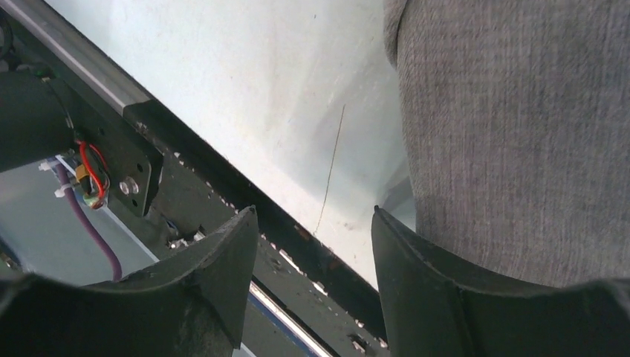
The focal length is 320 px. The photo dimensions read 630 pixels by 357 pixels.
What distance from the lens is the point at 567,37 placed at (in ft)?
0.260

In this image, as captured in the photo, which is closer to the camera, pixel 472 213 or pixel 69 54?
pixel 472 213

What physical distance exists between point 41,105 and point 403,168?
0.241 m

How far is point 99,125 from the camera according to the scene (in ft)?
0.727

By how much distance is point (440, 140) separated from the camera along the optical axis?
104 millimetres

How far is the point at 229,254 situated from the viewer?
0.339 feet

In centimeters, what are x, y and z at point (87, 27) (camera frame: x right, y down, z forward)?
(-14.8, -9.7, 20.4)

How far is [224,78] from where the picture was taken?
0.165 meters

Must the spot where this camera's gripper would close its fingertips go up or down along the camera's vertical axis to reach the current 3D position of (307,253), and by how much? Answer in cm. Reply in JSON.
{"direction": "down", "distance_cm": 2.9}

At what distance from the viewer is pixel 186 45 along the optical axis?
16.9 cm

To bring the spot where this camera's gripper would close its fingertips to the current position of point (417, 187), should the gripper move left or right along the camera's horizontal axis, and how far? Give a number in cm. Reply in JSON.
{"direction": "right", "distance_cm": 3.8}

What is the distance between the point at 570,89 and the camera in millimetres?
83

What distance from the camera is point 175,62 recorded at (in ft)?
0.584

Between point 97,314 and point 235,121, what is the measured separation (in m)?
0.139

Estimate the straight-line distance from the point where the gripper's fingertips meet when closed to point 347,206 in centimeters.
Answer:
2.0

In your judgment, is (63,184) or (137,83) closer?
(137,83)

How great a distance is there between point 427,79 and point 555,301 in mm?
72

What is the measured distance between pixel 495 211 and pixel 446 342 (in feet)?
0.177

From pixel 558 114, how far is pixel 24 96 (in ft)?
0.949

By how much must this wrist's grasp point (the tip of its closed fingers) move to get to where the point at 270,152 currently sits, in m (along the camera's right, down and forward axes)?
(-0.023, -0.031, 0.021)

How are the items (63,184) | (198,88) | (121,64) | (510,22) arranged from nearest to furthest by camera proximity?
(510,22) → (198,88) → (121,64) → (63,184)

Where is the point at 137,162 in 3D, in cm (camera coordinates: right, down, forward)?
(-12.4, -1.1, 21.9)

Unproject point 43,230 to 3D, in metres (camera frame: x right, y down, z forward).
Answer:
(-0.369, 0.070, 0.426)

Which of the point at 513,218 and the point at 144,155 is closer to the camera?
the point at 513,218

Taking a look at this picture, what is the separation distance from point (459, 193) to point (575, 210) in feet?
0.105

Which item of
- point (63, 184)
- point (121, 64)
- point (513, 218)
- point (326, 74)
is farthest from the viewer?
point (63, 184)

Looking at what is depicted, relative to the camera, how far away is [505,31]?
0.083 m
